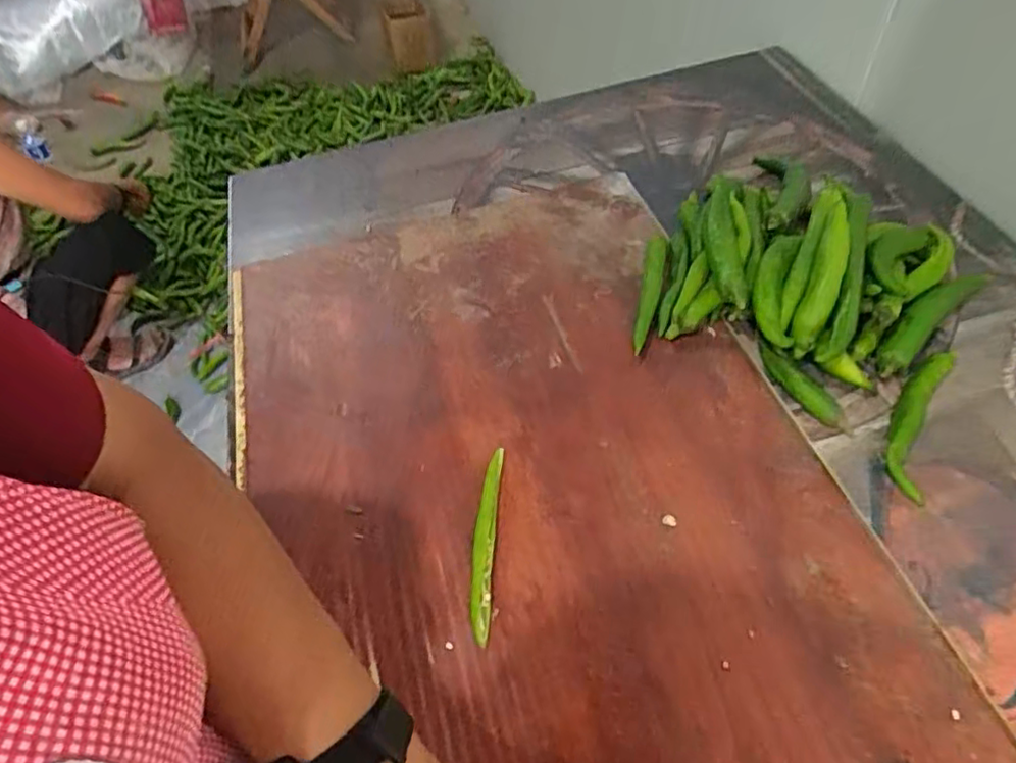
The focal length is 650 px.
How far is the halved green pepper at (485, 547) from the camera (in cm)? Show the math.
Opposite edges: (497, 447), (482, 647)
Real size ≈ 13.3 cm
Apparent size = √((497 - 482)² + (647 - 447)²) = 201 px
Depth = focal length × real size / apparent size = 650 × 13.3 / 201 = 43.0 cm
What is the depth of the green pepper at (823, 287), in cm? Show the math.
Opposite edges: (846, 208), (795, 355)
Real size ≈ 12.1 cm
Apparent size = √((846 - 795)² + (355 - 208)²) = 156 px
Depth = focal length × real size / apparent size = 650 × 12.1 / 156 = 50.4 cm
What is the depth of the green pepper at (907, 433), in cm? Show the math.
Opposite edges: (942, 351), (909, 499)
Real size ≈ 10.9 cm
Apparent size = √((942 - 909)² + (499 - 351)²) = 152 px
Depth = focal length × real size / apparent size = 650 × 10.9 / 152 = 46.6 cm
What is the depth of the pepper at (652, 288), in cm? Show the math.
Opposite edges: (658, 234), (640, 354)
Real size ≈ 10.3 cm
Apparent size = √((658 - 640)² + (354 - 234)²) = 121 px
Depth = focal length × real size / apparent size = 650 × 10.3 / 121 = 55.3 cm
